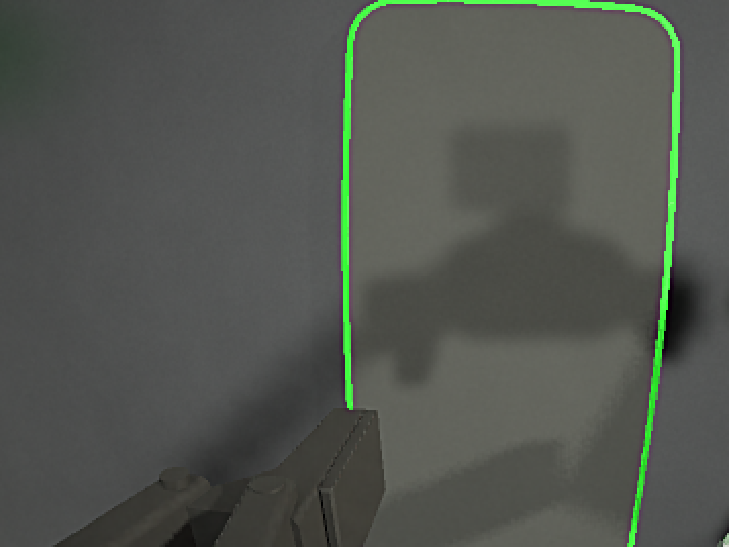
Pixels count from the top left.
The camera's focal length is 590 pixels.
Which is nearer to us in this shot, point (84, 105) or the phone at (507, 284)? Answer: the phone at (507, 284)
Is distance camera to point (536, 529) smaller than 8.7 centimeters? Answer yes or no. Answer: no
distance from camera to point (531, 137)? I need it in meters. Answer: 0.121 meters
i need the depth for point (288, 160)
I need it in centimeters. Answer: 14.4 centimeters
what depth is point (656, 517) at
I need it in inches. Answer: 5.4 inches
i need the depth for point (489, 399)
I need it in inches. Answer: 5.3 inches
